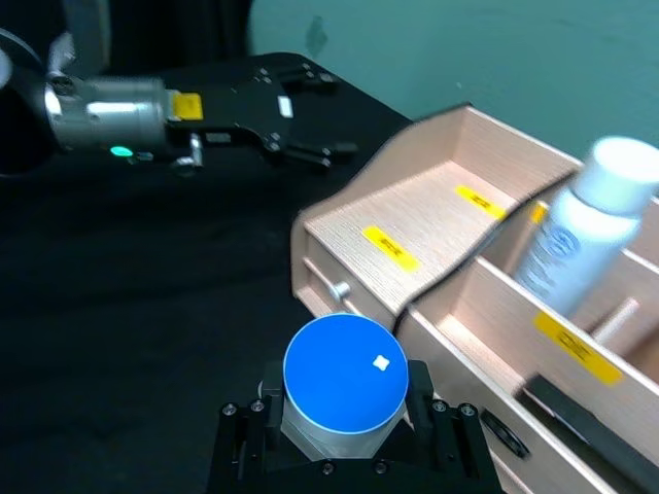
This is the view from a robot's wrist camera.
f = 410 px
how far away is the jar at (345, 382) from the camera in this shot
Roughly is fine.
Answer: Close to 155 mm.
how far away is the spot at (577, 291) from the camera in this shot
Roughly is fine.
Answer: Close to 237 mm.
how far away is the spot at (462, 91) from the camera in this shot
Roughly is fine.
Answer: Close to 542 mm.
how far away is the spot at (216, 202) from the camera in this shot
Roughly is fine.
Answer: Close to 456 mm.
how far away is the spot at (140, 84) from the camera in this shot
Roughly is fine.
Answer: Close to 300 mm.
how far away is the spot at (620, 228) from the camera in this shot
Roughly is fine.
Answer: Close to 204 mm.
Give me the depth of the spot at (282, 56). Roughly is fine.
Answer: 806 mm.
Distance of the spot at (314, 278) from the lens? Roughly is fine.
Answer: Roughly 346 mm from the viewpoint.
